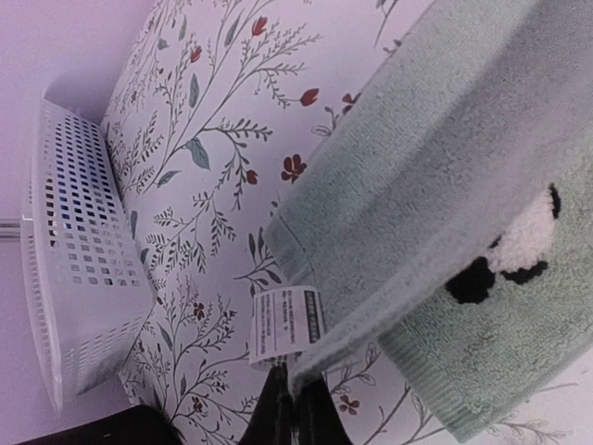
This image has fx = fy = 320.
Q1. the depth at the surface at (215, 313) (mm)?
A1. About 204 mm.

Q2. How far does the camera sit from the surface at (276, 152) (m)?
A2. About 0.170 m.

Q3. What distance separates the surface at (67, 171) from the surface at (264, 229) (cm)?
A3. About 22.5 cm.

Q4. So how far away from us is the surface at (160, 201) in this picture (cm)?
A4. About 25.3 cm.

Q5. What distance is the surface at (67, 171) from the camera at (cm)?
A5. About 25.2 cm.

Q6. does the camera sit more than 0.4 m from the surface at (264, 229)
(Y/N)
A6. N.

